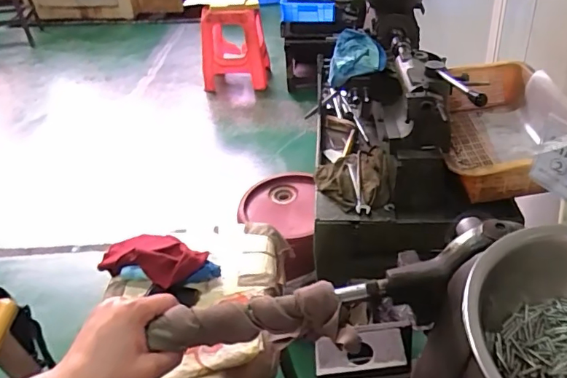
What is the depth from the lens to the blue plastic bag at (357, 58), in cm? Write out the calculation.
Opposite edges: (344, 29), (344, 84)
Physical size across the line of sight: about 11.6 cm
Size in pixels = 84 - 29 = 55 px
Focal length: about 490 px
Depth = focal length * physical size / size in pixels = 490 * 11.6 / 55 = 103.3 cm
